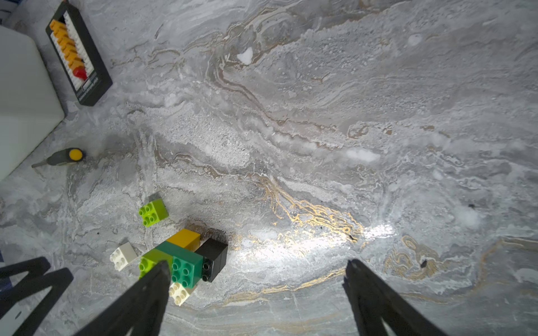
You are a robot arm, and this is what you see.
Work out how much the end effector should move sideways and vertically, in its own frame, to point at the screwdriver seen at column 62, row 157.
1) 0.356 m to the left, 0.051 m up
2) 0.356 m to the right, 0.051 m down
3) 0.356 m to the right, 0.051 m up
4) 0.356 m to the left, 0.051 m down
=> 4
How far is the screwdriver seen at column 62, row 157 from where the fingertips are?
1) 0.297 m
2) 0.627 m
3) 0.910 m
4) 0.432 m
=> 4
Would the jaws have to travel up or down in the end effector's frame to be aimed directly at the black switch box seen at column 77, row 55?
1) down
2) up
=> 2
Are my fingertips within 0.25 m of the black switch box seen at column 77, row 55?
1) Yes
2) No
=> 2
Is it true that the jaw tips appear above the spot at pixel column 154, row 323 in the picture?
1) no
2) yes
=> 2
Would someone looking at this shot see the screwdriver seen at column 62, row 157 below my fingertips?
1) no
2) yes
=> 1
